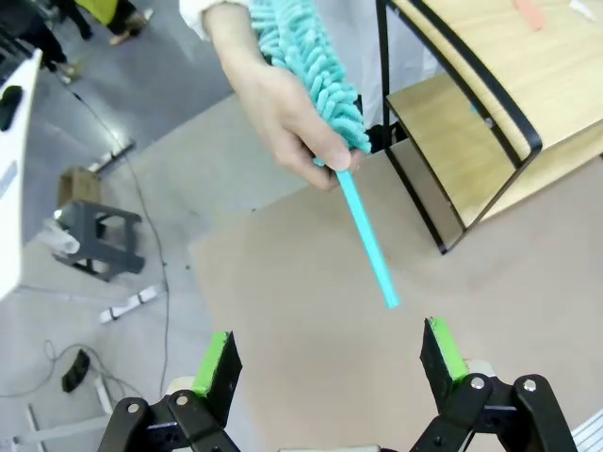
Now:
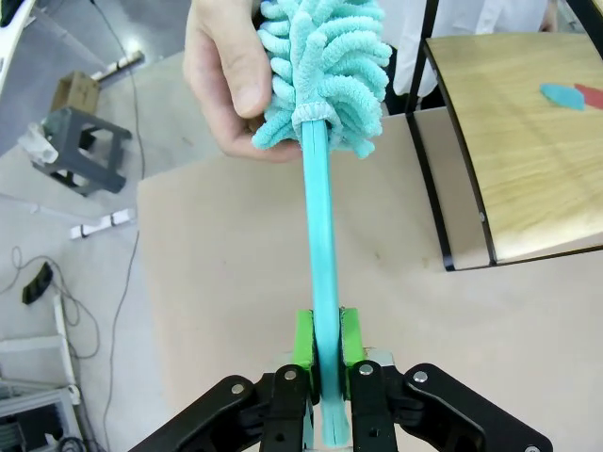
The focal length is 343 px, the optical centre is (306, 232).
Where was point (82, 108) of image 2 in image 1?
[89, 199]
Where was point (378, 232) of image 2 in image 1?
[385, 239]
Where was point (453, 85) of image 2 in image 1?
[411, 123]
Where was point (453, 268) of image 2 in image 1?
[446, 250]
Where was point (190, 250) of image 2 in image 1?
[245, 288]
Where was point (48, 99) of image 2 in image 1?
[50, 196]
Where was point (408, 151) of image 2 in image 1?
[393, 175]
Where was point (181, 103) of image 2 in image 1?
[181, 179]
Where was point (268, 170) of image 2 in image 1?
[292, 215]
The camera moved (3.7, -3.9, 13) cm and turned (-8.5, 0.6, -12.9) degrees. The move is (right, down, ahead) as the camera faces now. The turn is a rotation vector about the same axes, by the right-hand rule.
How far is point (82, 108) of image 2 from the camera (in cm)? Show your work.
Same point in image 1: (89, 199)
Lens distortion: too large to triangulate
Estimated depth ~ 155.1 cm
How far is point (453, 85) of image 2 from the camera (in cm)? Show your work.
Same point in image 1: (411, 123)
Lens distortion: too large to triangulate
Estimated depth ~ 24.9 cm
